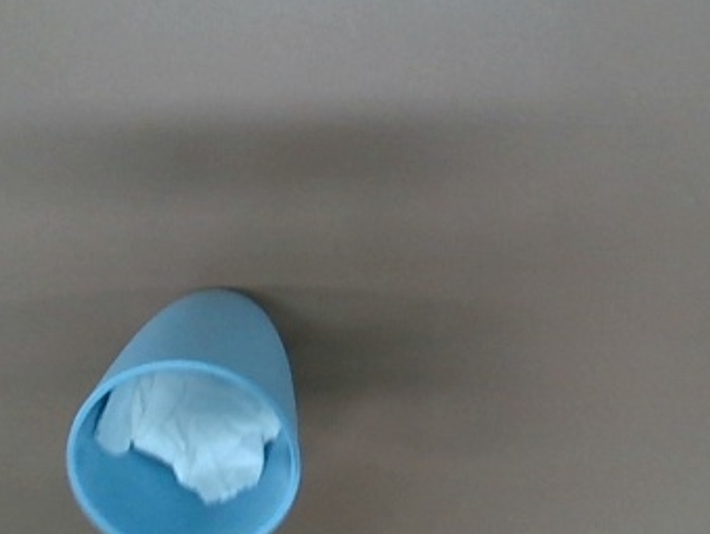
Checking: how far is the spot at (338, 269) from my camera right now, in centimetres?
The camera is separated from the spot at (338, 269) by 36.2 centimetres.

Tell me the distance from the viewpoint to the spot at (65, 223). Use centimetres.
From the lens, the spot at (65, 223) is about 34.8 centimetres away.

Would the spot at (19, 132) be farther from the viewpoint than the spot at (373, 436)? Answer yes or no.
No.

How far back from the spot at (352, 187) is the spot at (558, 528) along the optical axis, in centimetres?
Along the optical axis, the spot at (558, 528) is offset behind the spot at (352, 187) by 6.2 centimetres.

Could you estimate how far the spot at (170, 132) is from the camera, in centimetres?
From where the picture was taken, the spot at (170, 132) is about 33.9 centimetres away.

In the actual world, the spot at (338, 269) is how far from the spot at (352, 187), in centimetres?
The real-world distance between the spot at (338, 269) and the spot at (352, 187) is approximately 3.8 centimetres.

Measure the spot at (19, 132) to the spot at (65, 223), straight line. Use centimetres.
Taking depth into account, the spot at (19, 132) and the spot at (65, 223) are 4.2 centimetres apart.

Say how far the spot at (373, 436) is from the spot at (558, 528). Use centimetres.
The direct distance between the spot at (373, 436) and the spot at (558, 528) works out to 10.9 centimetres.

